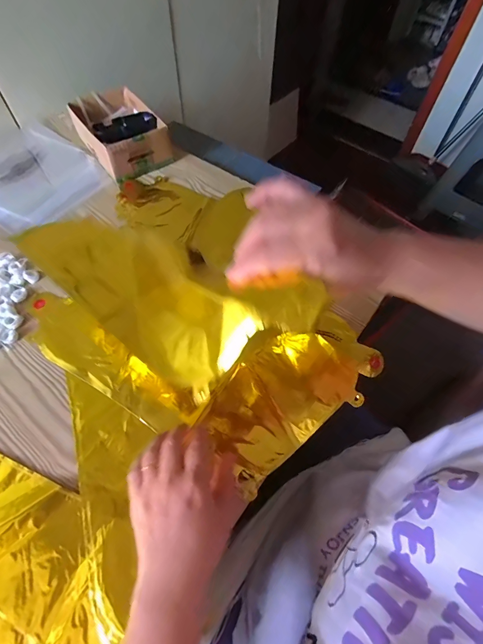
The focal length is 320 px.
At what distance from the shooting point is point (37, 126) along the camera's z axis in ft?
2.350

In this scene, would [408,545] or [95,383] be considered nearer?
[408,545]

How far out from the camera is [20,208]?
56.8cm

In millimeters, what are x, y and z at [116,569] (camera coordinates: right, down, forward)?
(-117, 231, 299)

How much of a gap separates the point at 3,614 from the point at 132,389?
0.719ft

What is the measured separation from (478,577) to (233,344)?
212mm

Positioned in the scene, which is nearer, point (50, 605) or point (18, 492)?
point (50, 605)

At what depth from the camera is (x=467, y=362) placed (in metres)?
0.548

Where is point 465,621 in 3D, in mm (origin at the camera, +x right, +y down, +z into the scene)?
(132, 176, 188)

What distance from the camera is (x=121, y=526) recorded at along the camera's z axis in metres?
0.316

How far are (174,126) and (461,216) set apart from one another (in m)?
1.830

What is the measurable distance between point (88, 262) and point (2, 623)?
342 millimetres

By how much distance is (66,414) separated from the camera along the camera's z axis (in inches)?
14.98

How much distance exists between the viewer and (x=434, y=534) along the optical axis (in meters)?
0.224

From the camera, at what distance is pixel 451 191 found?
5.780ft

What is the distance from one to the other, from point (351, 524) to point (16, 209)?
27.67 inches

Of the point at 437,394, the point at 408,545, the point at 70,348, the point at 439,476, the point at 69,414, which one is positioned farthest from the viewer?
the point at 437,394

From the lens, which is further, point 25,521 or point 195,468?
point 25,521

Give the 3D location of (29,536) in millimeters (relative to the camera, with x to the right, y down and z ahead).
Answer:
(-205, 208, 311)

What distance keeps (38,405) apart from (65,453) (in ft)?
0.238

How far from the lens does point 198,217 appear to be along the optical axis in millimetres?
559

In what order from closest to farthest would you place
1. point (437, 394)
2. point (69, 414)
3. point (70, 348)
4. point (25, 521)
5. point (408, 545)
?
1. point (408, 545)
2. point (25, 521)
3. point (69, 414)
4. point (70, 348)
5. point (437, 394)

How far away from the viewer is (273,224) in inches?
9.38
